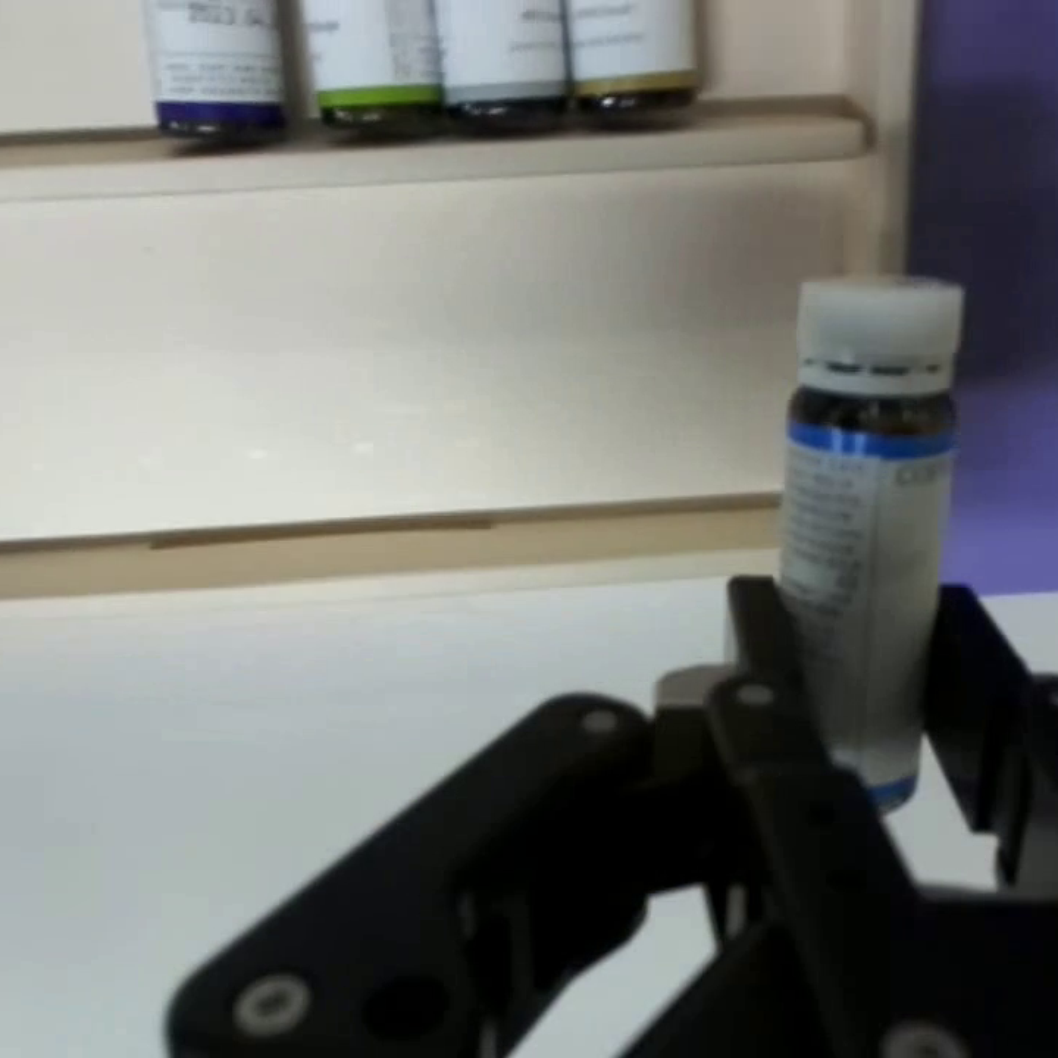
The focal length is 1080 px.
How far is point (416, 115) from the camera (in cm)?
21.2
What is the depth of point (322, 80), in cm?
20.5
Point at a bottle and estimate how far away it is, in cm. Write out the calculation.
Location: (873, 531)
Edge pixels: (781, 537), (940, 549)
Size in the image = sqrt((940 - 781)**2 + (549 - 537)**2) = 159 px
Physical size ~ 2.3 cm
Depth = focal length * physical size / size in the image = 1080 * 2.3 / 159 = 15.6 cm
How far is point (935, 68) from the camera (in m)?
0.223
